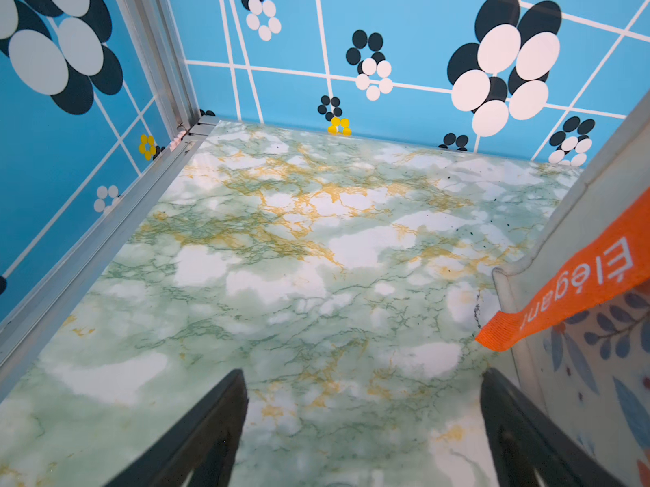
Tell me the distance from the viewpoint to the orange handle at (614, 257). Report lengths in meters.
0.109
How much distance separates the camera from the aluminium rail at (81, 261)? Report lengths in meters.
0.277
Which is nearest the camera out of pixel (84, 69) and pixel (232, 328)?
pixel (232, 328)
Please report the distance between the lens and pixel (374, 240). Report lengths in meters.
0.278
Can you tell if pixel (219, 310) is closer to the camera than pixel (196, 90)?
Yes
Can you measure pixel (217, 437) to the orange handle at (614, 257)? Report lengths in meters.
0.168
